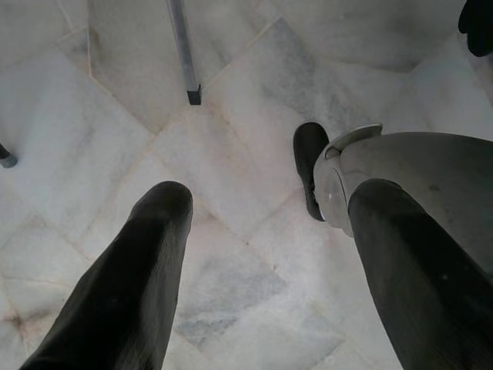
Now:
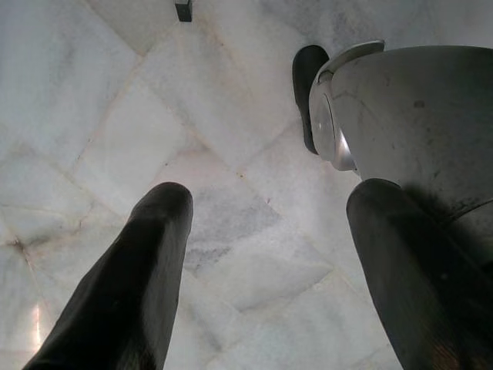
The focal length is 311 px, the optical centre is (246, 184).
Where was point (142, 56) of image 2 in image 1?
[155, 134]
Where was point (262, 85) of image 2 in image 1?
[265, 158]
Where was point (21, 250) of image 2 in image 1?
[18, 326]
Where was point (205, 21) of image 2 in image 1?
[213, 104]
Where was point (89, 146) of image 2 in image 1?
[100, 217]
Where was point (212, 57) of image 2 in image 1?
[219, 134]
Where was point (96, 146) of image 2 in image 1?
[106, 217]
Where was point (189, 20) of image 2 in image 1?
[199, 103]
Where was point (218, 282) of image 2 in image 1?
[224, 357]
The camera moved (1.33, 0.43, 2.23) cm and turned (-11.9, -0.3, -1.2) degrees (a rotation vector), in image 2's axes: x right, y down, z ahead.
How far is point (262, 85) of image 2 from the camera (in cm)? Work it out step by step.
In image 1: (265, 158)
Lens distortion: small
Without the rotation = (265, 158) rotated by (11.9, 0.3, 1.2) degrees = (269, 91)
Shift in x = 269 - 262 = 7 px, too small to triangulate
Depth by eye ~ 55.2 cm
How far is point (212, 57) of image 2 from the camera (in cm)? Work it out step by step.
In image 1: (219, 134)
Lens distortion: small
Without the rotation = (219, 134) rotated by (11.9, 0.3, 1.2) degrees = (221, 64)
Shift in x = 221 - 212 = 9 px, too small to triangulate
Depth by eye ~ 53.7 cm
